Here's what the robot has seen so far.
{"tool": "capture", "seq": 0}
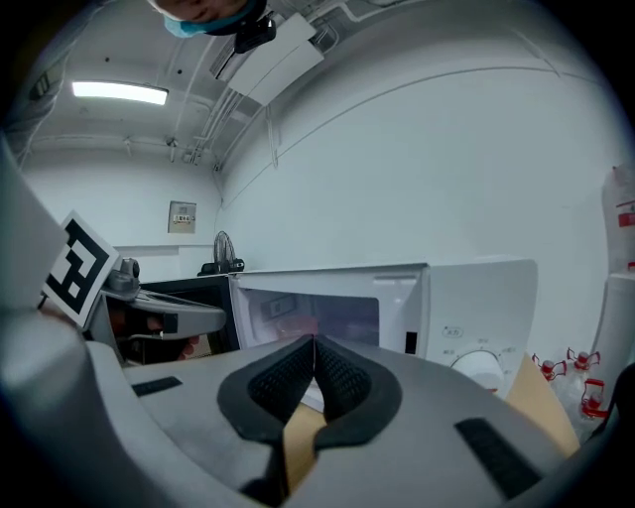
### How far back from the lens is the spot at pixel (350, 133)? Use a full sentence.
The depth of the spot at pixel (350, 133) is 86.6 centimeters.

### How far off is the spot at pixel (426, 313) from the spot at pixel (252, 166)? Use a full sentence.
Between the spot at pixel (252, 166) and the spot at pixel (426, 313), the distance is 218.2 centimeters.

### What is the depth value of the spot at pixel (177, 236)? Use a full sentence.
The spot at pixel (177, 236) has a depth from the camera of 187.1 centimeters.

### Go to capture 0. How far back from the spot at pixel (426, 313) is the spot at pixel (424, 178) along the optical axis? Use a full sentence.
The distance from the camera to the spot at pixel (424, 178) exceeds that to the spot at pixel (426, 313) by 52.1 centimeters.

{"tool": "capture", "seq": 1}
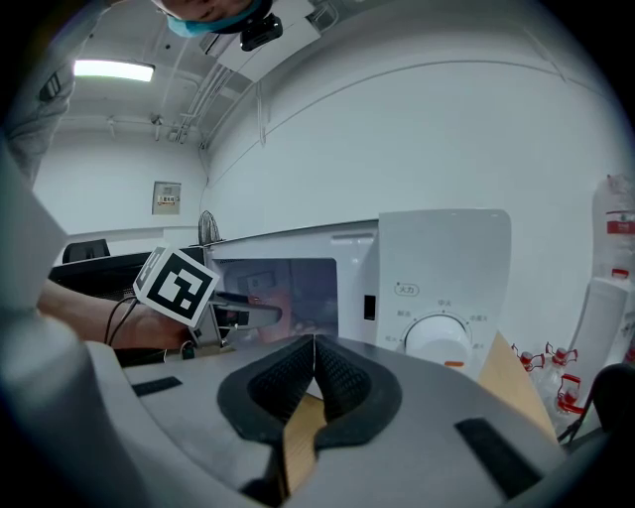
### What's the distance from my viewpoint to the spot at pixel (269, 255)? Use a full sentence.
Along the camera's viewing axis, the spot at pixel (269, 255) is 18.2 centimeters out.

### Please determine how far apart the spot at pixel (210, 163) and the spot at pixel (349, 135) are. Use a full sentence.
The direct distance between the spot at pixel (210, 163) and the spot at pixel (349, 135) works out to 252.7 centimeters.

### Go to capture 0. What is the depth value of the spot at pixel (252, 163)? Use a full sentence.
The estimated depth of the spot at pixel (252, 163) from the camera is 167.1 centimeters.

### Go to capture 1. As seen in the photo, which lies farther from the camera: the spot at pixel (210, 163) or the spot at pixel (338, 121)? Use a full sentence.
Of the spot at pixel (210, 163) and the spot at pixel (338, 121), the more distant from the viewpoint is the spot at pixel (210, 163).

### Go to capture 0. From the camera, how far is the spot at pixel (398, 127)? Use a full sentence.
Relative to the camera, the spot at pixel (398, 127) sits at a depth of 66.4 centimeters.

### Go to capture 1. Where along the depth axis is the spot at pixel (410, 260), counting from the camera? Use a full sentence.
The range from the camera to the spot at pixel (410, 260) is 7.9 centimeters.

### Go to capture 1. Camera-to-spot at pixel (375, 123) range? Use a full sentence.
The distance from the camera to the spot at pixel (375, 123) is 67.5 centimeters.

